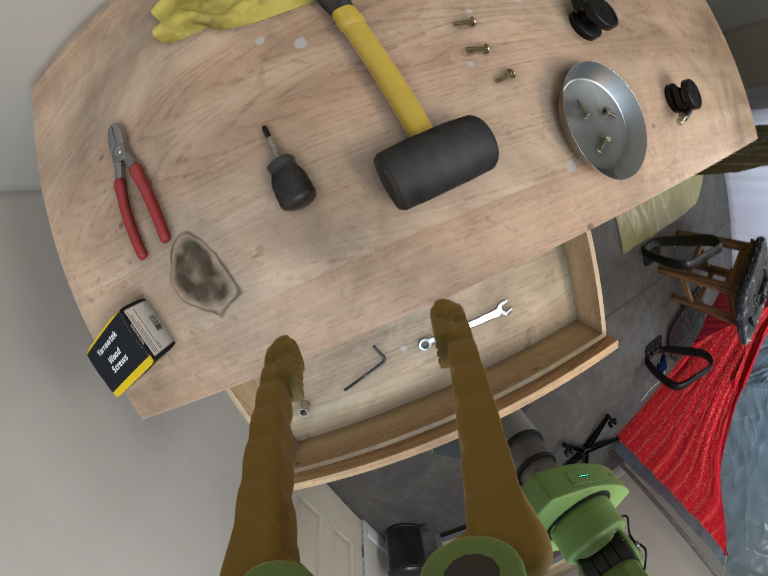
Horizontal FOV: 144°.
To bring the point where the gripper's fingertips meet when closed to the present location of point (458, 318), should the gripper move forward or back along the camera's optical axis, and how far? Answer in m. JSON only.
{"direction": "back", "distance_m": 0.021}

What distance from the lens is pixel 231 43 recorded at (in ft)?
0.746

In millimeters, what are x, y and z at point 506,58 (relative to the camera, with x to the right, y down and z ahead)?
(136, -254, 253)

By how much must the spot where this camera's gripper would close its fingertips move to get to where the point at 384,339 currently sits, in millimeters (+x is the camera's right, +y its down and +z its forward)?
(11, 54, 318)

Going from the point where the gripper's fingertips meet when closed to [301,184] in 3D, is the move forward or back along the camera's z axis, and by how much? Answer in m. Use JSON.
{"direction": "forward", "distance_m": 0.075}

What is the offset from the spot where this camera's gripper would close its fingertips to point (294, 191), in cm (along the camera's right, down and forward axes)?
(-6.6, -11.1, 7.4)

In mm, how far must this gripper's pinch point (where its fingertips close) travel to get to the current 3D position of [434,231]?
162

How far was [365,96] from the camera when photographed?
0.845ft

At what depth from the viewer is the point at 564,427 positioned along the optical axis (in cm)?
150.4

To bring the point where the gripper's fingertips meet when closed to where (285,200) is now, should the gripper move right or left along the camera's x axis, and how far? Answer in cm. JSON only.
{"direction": "left", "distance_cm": 7.4}

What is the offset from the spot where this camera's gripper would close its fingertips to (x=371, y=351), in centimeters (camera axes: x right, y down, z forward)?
(-1.0, 7.5, 32.2)

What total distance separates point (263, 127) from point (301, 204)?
91 mm

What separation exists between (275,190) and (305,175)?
0.030 metres

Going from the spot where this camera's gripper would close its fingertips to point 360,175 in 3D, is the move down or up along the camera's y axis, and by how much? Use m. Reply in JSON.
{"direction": "up", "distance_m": 0.136}

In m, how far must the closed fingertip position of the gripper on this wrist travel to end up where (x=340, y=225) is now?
0.149

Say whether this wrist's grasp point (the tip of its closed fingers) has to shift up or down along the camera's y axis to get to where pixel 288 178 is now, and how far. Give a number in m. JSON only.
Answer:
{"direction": "up", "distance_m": 0.123}

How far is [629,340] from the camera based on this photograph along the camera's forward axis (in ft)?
4.599

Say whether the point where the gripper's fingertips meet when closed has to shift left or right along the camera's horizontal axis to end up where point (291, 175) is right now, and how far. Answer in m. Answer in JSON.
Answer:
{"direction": "left", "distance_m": 0.069}

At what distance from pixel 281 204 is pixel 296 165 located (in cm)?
3.8

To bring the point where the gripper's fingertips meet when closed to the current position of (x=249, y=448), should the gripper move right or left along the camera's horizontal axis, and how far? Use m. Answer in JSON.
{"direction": "left", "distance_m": 0.032}
